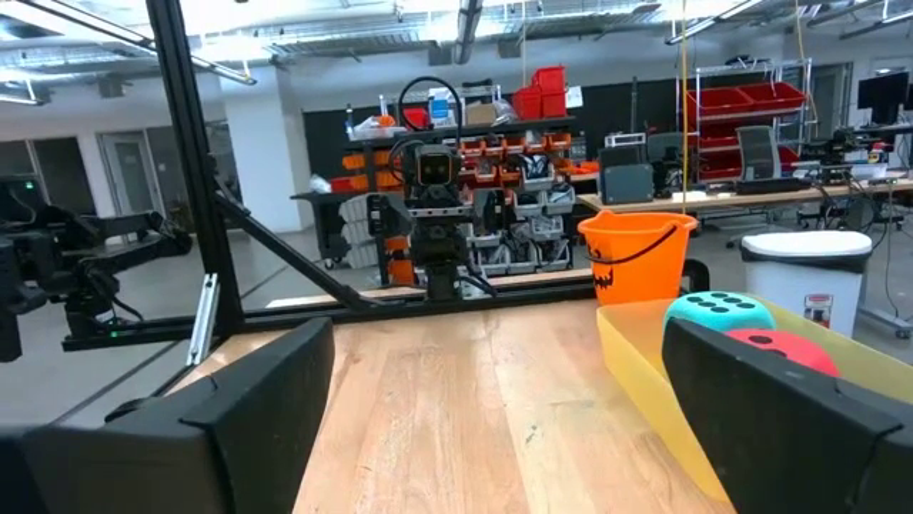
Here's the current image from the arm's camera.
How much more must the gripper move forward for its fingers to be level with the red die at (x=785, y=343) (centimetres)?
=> Around 23.4cm
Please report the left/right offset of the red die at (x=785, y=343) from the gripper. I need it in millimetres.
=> Right by 259mm
